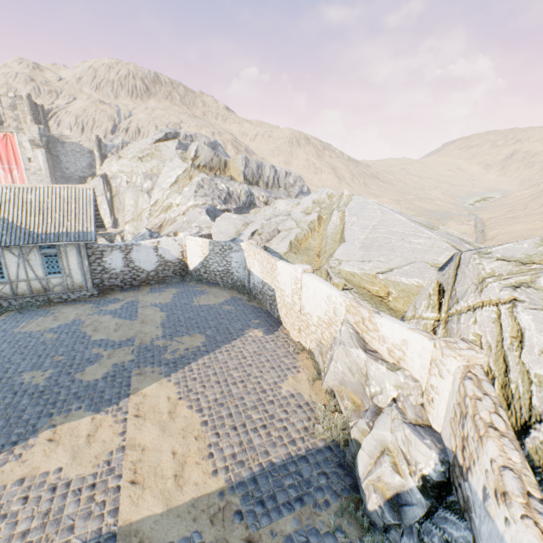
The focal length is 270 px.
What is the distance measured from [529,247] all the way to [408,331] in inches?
163

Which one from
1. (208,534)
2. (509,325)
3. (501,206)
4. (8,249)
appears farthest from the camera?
(501,206)

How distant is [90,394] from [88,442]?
2013mm

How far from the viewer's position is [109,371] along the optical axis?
9.64m

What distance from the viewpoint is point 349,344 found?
771 cm

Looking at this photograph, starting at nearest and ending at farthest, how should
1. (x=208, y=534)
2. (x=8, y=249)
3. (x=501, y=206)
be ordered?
(x=208, y=534) < (x=8, y=249) < (x=501, y=206)

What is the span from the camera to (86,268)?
52.6 ft

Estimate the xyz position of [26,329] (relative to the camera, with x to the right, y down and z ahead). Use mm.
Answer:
(-11262, 2674, 12492)

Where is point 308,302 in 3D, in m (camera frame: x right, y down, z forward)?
(1.43, 1.20, 10.55)

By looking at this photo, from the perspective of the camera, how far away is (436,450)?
4.96 meters

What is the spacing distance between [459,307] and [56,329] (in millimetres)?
15823

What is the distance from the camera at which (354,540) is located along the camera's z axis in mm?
4988

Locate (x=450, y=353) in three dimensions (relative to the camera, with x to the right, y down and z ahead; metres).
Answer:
(3.45, 1.57, 5.22)

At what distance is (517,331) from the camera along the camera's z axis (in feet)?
17.4

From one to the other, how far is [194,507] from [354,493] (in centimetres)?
328

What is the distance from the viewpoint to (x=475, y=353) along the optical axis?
5133mm

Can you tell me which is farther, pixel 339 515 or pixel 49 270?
pixel 49 270

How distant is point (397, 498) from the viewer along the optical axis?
4.95 meters

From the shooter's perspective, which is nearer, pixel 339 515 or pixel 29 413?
pixel 339 515

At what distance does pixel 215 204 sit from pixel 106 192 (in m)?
25.0

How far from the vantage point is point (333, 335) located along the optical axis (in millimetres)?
9250

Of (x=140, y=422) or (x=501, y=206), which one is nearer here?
(x=140, y=422)

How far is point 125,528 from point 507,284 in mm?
9344
